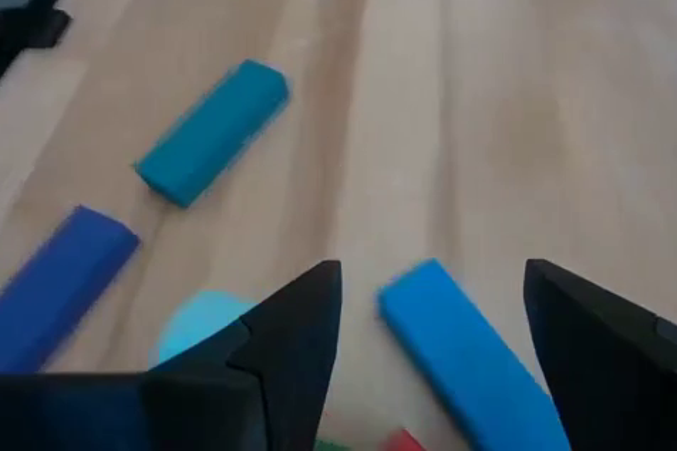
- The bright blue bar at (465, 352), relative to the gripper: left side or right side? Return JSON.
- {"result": "right"}
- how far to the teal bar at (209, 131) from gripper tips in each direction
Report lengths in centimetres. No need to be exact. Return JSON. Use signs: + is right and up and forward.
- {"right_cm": -8, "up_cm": 1, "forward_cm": 9}
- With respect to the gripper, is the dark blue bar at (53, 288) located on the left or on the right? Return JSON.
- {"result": "left"}
